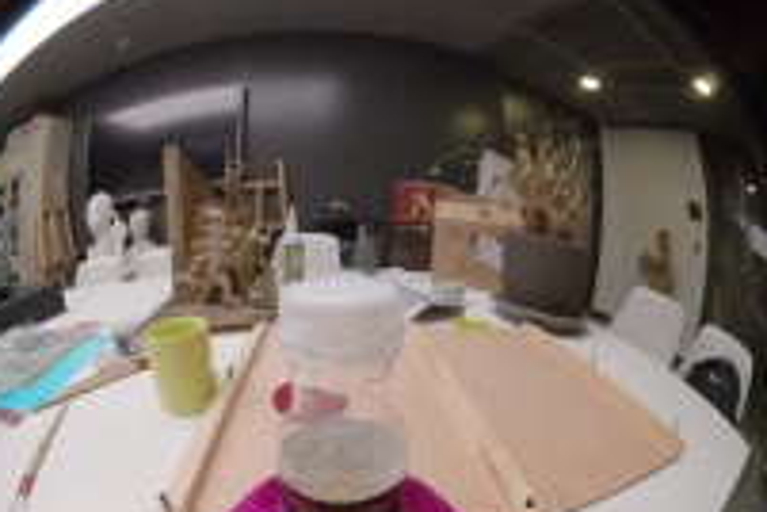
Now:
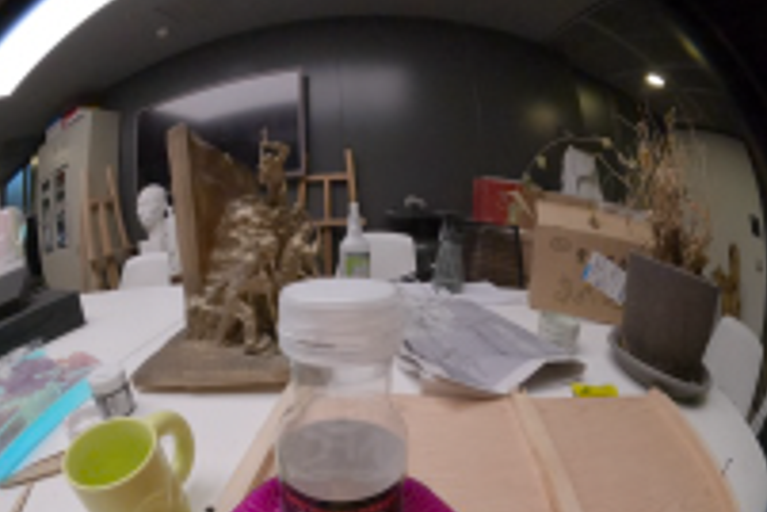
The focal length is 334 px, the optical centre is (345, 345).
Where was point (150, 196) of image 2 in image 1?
[98, 204]
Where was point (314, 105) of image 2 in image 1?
[252, 115]
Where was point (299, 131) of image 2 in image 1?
[237, 141]
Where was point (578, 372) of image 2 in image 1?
[459, 313]
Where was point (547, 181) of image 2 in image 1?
[464, 183]
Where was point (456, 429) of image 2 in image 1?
hidden
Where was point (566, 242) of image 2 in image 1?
[459, 230]
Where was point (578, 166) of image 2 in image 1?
[493, 168]
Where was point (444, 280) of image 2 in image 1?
[361, 267]
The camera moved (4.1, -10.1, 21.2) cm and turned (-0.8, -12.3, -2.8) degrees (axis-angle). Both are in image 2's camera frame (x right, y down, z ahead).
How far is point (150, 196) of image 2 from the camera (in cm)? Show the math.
In image 1: (98, 204)
Lens distortion: too large to triangulate
Depth: about 197.2 cm
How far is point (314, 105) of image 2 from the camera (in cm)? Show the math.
In image 1: (252, 115)
Lens distortion: too large to triangulate
Depth: about 194.5 cm
